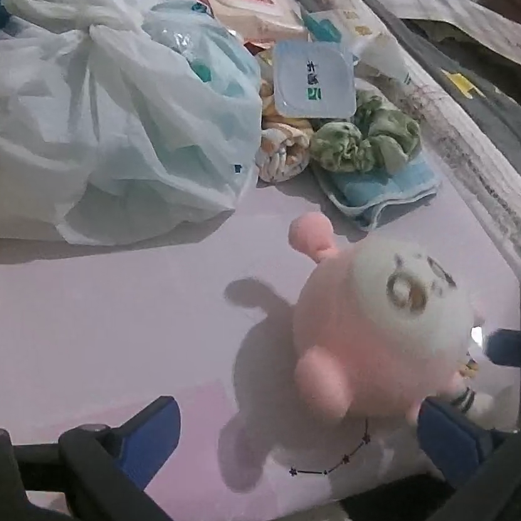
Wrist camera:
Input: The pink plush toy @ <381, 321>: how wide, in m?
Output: 0.07
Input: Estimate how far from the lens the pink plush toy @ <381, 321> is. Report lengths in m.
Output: 0.17
